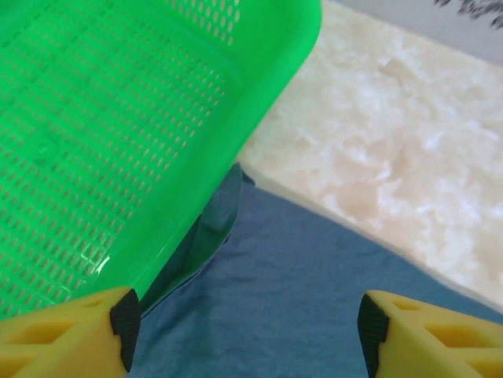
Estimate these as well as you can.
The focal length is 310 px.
> How far off is the green basket near [134, 101] from the hand's fingertips?
Around 8.4 inches.
> Is the blue cloth near [269, 310] leftwards compared to the claw?
No.
> How far is the blue cloth near [269, 310] from me, looking through this camera?
Around 9.1 inches.
> up/down in my cam frame to face the blue cloth near [269, 310]
Down.
